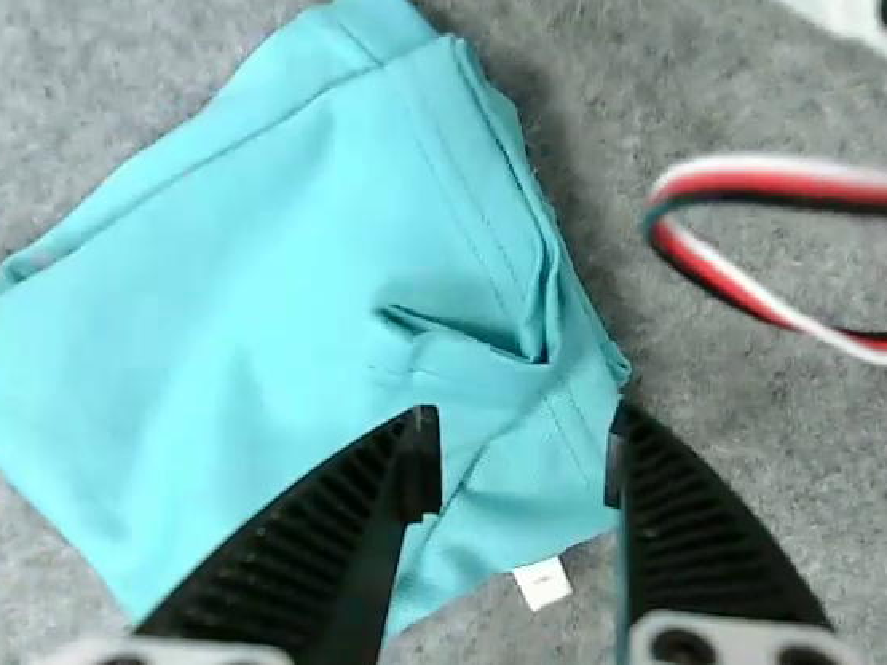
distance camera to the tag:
8.7 inches
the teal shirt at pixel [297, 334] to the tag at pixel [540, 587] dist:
4.1 inches
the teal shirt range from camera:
8.3 inches
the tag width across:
0.6 inches
